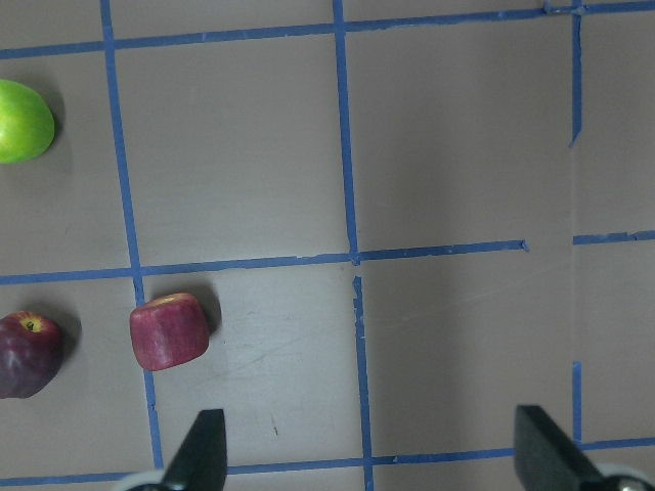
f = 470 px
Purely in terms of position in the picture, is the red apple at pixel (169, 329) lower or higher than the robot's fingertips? higher
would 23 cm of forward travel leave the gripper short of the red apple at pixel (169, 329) yes
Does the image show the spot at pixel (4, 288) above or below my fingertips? above
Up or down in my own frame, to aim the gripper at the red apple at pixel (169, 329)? down
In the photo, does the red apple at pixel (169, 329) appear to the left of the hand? yes
